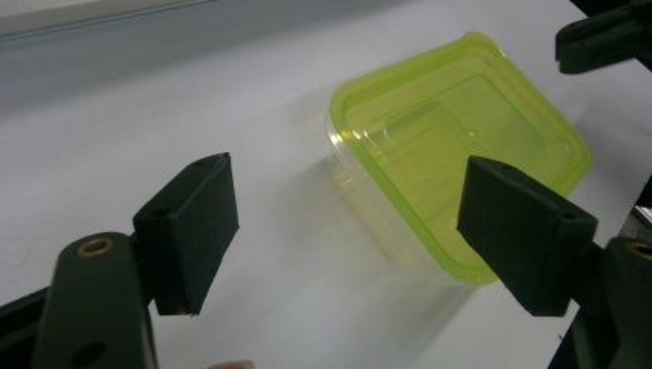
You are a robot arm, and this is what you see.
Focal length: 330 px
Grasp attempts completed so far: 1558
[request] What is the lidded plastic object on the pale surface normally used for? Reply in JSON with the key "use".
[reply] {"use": "storing food or other small items"}
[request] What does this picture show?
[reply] A clear plastic container with a yellow-green lid sits on a pale surface, seen between the black jaws of a gripper.
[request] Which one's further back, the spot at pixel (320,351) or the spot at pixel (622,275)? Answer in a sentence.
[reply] Of the pair the spot at pixel (320,351) and the spot at pixel (622,275), the one farther out is the spot at pixel (320,351).
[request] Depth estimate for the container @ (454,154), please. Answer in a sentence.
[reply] In camera coordinates, the container @ (454,154) has a depth of 22.4 cm.
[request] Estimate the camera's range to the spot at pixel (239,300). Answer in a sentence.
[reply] The distance between the lens and the spot at pixel (239,300) is 14.9 cm.
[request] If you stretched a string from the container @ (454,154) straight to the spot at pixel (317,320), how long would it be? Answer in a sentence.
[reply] The segment joining the container @ (454,154) and the spot at pixel (317,320) has a length of 14.0 cm.
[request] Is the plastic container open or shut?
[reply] The container is shut, with its lid on.
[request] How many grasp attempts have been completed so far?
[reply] 1558 grasp attempts
